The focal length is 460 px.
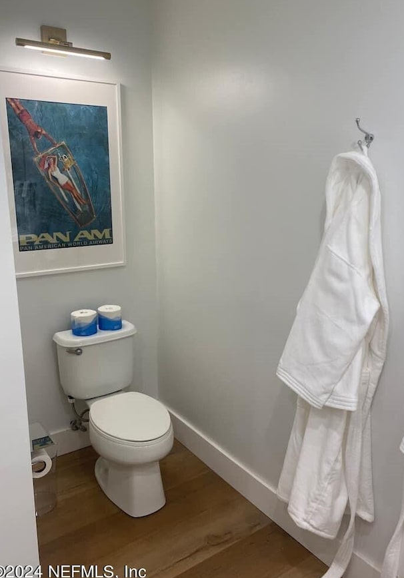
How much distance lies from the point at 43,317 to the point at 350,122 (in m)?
1.70

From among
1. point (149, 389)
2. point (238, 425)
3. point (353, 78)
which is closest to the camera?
point (353, 78)

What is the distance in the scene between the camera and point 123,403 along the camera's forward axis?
2.24 meters

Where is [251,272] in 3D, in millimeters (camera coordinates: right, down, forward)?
(217, -74, 2024)

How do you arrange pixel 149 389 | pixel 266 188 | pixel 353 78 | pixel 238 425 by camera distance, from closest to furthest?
pixel 353 78, pixel 266 188, pixel 238 425, pixel 149 389

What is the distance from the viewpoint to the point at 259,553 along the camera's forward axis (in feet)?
6.31

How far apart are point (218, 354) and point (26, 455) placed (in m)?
1.11

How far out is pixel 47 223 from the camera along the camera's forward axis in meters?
2.28

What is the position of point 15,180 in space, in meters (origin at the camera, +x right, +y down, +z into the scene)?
(-0.87, -0.50, 2.16)

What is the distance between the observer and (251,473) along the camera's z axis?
220 cm

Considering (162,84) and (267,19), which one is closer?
(267,19)

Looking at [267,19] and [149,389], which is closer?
[267,19]

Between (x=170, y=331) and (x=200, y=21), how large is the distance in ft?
5.17

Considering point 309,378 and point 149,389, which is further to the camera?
point 149,389

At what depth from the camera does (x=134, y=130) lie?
2.49 m

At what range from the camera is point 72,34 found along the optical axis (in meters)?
2.19

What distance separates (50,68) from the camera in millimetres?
2167

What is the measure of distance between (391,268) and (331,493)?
0.81 metres

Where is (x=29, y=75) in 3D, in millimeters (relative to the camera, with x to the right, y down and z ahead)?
(-788, -973, 2118)

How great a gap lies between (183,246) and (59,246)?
63cm

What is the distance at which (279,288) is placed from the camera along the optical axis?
1.90 metres

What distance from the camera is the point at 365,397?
61.8 inches

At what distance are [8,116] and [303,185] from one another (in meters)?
1.37
